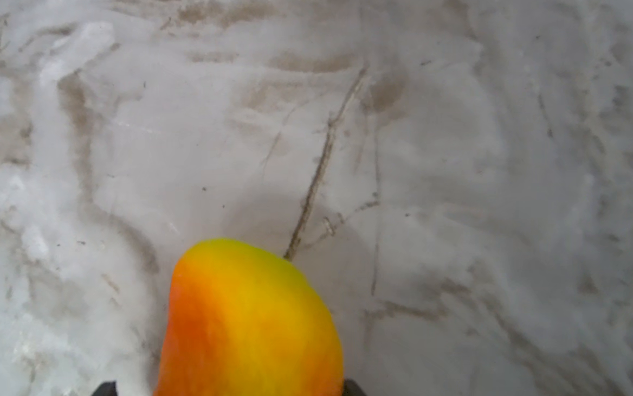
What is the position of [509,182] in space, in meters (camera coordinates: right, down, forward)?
(0.054, -0.004, 0.125)

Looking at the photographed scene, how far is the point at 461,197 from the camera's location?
0.122m

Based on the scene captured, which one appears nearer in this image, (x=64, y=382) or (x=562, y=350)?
(x=64, y=382)

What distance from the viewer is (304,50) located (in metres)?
0.120

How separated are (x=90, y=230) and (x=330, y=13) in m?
0.102

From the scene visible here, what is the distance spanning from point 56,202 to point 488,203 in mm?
133

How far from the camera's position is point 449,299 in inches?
4.65

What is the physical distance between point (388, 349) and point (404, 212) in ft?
0.123

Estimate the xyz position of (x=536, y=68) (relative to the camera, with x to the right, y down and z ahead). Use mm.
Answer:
(64, -37, 130)

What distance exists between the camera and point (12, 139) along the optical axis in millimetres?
102

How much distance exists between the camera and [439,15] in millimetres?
128

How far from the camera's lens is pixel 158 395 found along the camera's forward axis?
3.22 inches

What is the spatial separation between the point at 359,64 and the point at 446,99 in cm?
2.8

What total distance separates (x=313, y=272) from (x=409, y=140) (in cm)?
4.8

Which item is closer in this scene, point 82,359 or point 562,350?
point 82,359

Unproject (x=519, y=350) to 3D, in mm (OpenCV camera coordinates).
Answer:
(54, 40, 119)

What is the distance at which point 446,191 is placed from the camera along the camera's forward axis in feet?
0.399

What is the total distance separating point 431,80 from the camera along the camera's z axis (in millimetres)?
125

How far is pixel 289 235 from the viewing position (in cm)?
11.3
